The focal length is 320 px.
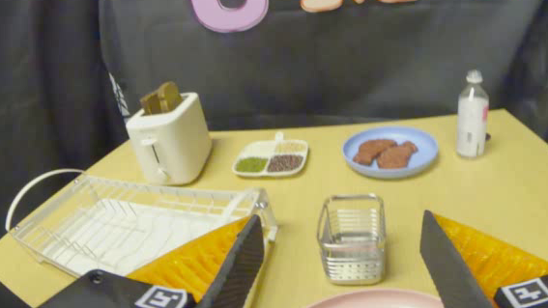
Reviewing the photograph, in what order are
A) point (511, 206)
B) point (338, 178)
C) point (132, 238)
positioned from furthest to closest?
point (338, 178), point (132, 238), point (511, 206)

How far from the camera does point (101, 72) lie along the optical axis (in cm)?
103.8

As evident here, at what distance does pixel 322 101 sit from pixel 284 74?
0.144 m

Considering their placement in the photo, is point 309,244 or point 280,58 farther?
point 280,58

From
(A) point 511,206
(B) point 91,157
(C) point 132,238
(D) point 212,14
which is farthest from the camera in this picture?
(B) point 91,157

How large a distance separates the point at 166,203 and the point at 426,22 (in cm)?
81.8

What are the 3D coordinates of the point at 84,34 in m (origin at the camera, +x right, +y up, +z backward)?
(-0.721, 0.437, -0.926)

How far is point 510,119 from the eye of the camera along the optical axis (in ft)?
2.046

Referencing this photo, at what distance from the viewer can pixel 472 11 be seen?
649 mm

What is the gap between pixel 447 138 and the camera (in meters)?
0.630

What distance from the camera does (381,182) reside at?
0.564 meters

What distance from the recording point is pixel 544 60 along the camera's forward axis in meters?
0.637

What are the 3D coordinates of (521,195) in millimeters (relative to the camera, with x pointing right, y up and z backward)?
(402, -104, -412)

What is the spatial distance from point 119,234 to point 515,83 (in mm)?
1084

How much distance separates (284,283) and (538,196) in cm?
43.5

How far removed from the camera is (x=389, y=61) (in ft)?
2.612

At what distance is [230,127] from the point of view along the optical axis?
1037 mm

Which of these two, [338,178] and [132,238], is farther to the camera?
[338,178]

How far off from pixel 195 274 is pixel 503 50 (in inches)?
36.59

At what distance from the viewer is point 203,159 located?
0.738 m

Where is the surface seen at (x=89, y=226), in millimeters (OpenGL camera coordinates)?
(-386, -187, -557)

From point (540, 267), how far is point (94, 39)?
4.201 feet

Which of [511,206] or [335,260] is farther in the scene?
[511,206]
